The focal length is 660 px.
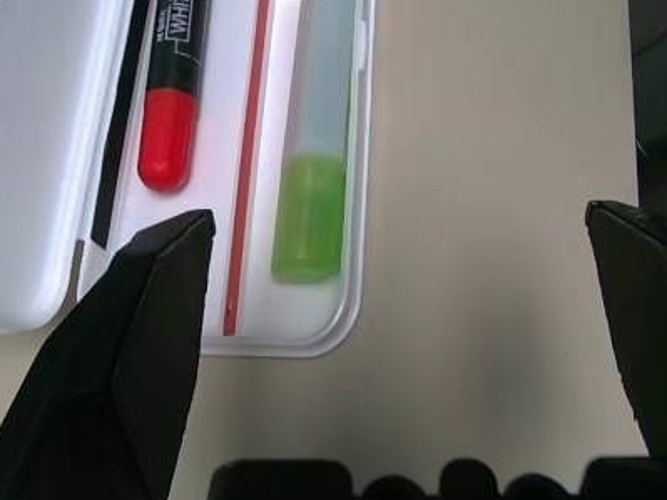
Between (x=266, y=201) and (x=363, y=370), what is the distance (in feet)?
0.202

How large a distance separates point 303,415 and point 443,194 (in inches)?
3.11

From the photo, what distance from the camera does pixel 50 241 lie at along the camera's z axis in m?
0.205

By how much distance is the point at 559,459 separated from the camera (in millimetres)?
178

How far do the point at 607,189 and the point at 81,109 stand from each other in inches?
6.74

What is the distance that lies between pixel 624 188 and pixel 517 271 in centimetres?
4.2

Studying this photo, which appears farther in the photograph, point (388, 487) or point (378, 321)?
point (378, 321)

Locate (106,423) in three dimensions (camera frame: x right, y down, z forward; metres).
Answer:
(-0.028, 0.021, 0.083)

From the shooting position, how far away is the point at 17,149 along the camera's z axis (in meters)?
0.197

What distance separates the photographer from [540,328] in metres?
0.189

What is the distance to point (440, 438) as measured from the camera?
0.609 ft

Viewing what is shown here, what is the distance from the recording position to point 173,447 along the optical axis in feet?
0.333

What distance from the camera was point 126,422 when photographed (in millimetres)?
85

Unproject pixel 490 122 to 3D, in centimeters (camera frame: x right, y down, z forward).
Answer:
(5.1, -4.1, 21.0)

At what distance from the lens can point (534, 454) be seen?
0.180 metres

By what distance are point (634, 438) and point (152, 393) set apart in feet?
0.448

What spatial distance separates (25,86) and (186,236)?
0.410 ft

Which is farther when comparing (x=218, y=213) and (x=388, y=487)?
(x=218, y=213)

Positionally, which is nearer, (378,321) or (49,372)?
(49,372)

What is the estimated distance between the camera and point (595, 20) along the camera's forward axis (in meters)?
0.213

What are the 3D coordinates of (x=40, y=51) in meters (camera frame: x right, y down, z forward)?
(-0.093, -0.063, 0.206)
